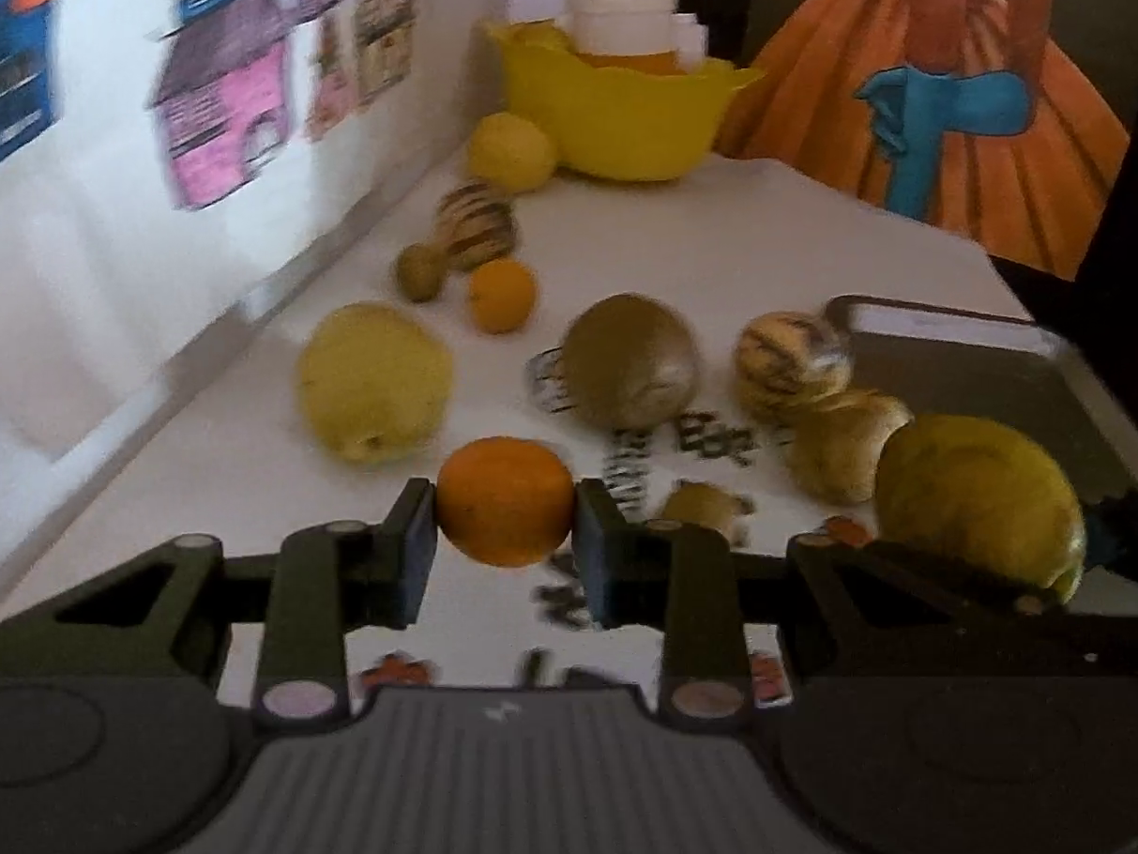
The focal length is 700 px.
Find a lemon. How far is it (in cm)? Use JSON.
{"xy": [509, 150], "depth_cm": 45.8}
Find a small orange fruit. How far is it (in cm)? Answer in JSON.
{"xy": [505, 497], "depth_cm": 14.4}
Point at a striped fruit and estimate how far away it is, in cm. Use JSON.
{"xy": [474, 218], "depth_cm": 35.6}
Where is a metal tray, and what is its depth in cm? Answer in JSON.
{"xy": [948, 361], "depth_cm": 35.8}
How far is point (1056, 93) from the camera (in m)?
0.664
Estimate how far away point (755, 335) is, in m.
0.285
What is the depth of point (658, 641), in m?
0.194
